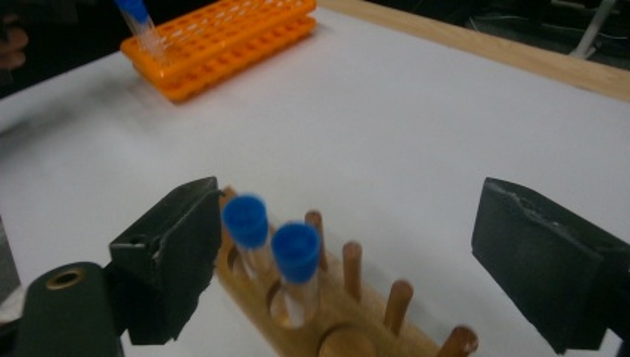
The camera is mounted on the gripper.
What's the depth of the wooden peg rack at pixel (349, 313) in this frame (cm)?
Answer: Close to 13.0 centimeters.
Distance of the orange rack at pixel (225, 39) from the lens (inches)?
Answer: It's roughly 15.4 inches from the lens.
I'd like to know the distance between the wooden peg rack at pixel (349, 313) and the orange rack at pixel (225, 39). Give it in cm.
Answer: Around 36.6 centimeters.
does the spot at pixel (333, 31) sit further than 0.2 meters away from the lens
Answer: yes
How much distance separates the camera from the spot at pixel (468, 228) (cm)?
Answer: Roughly 24.4 centimeters.
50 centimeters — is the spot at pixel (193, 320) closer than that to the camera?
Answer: yes
